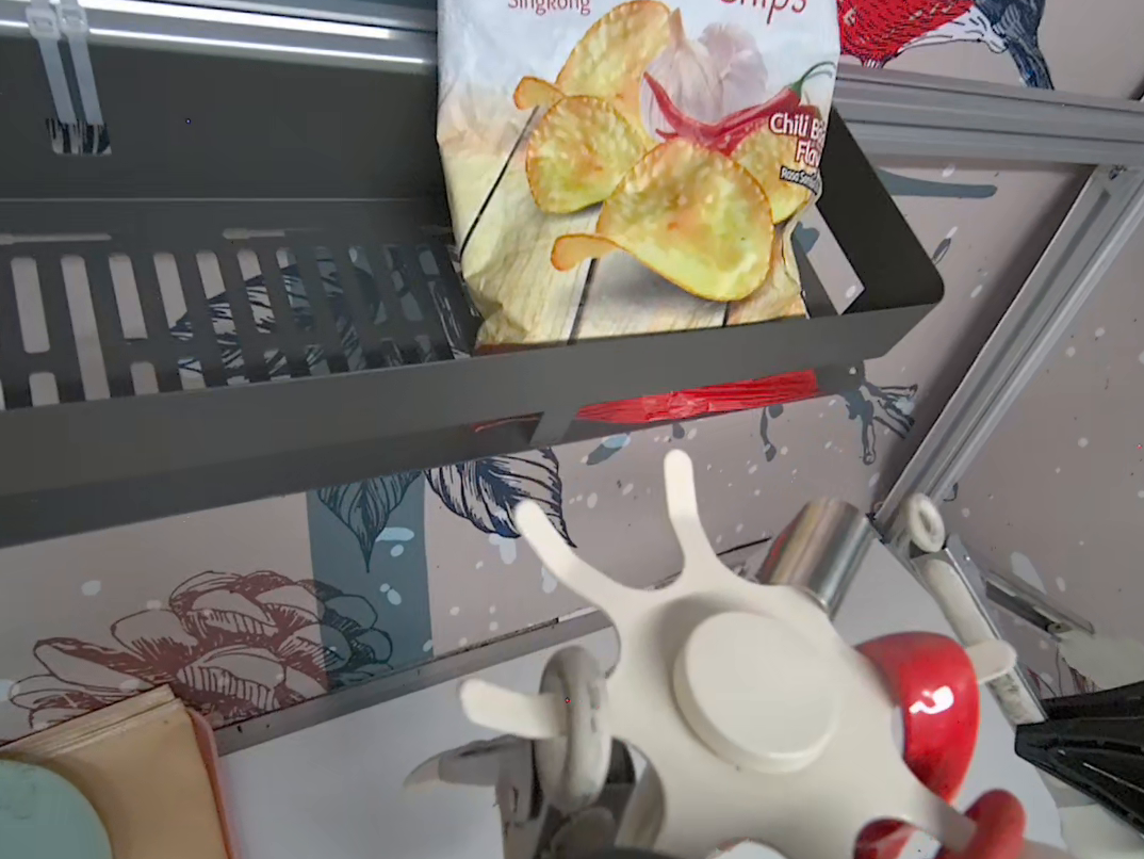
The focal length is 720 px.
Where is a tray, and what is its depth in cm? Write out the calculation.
Location: (178, 322)
Edges: (335, 483), (366, 64)
Apparent size = sqrt((366 - 335)^2 + (483 - 64)^2) = 420 px
Physical size: about 14.1 cm
Distance = focal length * physical size / apparent size = 720 * 14.1 / 420 = 24.2 cm
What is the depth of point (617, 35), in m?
0.257
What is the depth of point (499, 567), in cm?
61.2
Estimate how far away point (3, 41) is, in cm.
20.8
